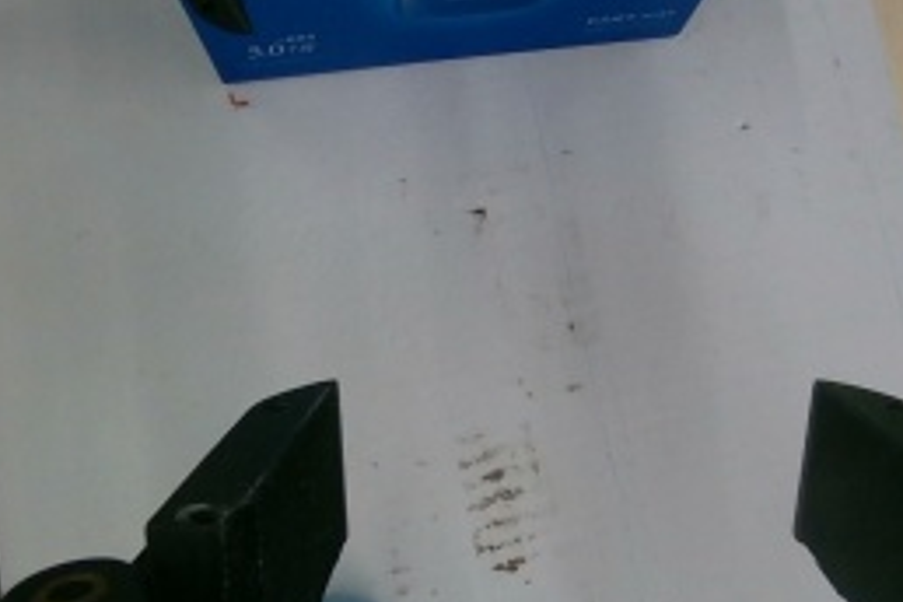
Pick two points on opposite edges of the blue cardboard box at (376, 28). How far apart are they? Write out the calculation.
True size ≈ 24.2 cm
Edges: (197, 28), (680, 28)
Size in pixels = 680 - 197 = 483 px
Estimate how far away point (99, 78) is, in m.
0.382
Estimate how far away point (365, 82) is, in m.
0.394
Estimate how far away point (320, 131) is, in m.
0.390
